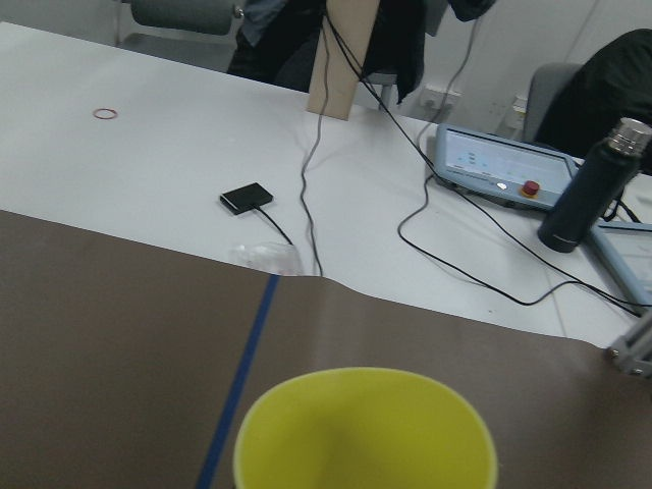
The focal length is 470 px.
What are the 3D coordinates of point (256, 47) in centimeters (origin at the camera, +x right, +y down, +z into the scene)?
(-20.1, -57.4, 136.4)

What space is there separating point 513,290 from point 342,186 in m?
0.327

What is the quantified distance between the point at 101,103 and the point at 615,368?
0.908m

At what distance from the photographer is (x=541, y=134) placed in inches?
53.59

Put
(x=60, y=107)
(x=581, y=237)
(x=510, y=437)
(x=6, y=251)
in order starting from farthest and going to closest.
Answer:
(x=60, y=107)
(x=581, y=237)
(x=6, y=251)
(x=510, y=437)

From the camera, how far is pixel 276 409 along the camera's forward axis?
0.170m

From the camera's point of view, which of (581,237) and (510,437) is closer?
(510,437)

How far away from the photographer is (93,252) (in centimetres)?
47.5

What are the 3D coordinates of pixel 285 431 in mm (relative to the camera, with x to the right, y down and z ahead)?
(-15, 67, 171)

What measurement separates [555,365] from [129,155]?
0.687 m

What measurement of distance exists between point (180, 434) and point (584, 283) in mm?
657

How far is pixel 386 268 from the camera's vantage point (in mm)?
694

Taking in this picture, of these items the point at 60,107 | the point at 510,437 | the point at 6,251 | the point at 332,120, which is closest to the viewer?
the point at 510,437

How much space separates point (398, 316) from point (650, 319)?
0.238 meters

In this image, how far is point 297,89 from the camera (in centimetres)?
117.7

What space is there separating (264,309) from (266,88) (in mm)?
733

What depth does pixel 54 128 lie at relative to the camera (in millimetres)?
792

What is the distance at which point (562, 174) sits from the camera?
0.945 meters

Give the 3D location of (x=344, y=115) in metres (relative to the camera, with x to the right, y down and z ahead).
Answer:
(0.040, -0.279, 1.007)

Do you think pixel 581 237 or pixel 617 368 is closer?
pixel 617 368

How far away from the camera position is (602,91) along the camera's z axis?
120.5 cm

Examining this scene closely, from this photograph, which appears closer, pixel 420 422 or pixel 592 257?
pixel 420 422

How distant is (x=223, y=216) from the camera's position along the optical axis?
70.8cm
